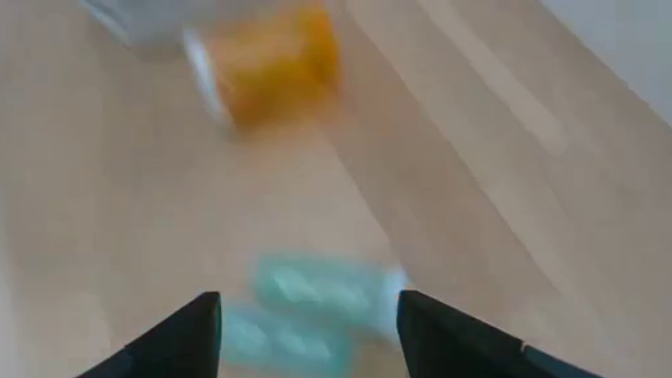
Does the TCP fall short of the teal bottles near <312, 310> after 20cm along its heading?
nope
